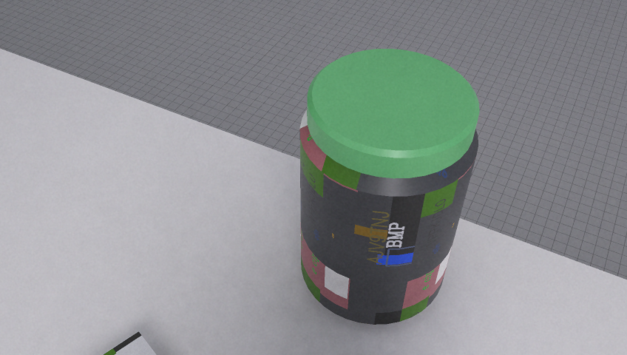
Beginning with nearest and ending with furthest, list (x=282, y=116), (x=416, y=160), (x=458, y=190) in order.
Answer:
(x=416, y=160) → (x=458, y=190) → (x=282, y=116)

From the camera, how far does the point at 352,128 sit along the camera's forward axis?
245 millimetres

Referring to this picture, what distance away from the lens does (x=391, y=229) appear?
262 millimetres

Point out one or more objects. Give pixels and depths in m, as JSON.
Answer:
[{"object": "jar", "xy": [383, 181], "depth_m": 0.248}]

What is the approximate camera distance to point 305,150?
10.43 inches

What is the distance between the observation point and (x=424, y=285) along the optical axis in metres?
0.30

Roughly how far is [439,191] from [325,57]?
1379mm

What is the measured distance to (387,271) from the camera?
0.28 meters

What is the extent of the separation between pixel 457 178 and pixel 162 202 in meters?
0.20

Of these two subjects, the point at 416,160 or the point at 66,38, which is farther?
the point at 66,38

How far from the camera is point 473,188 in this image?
1277 millimetres

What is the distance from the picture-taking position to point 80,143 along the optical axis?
0.41 metres

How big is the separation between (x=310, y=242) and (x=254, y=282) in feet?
0.19

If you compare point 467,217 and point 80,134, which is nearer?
point 80,134

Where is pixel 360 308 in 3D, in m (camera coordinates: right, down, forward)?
(0.023, 0.064, 0.306)

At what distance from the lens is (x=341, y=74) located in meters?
0.27

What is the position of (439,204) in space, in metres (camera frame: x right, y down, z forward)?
(0.052, 0.011, 0.258)

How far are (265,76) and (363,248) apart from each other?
1299 mm
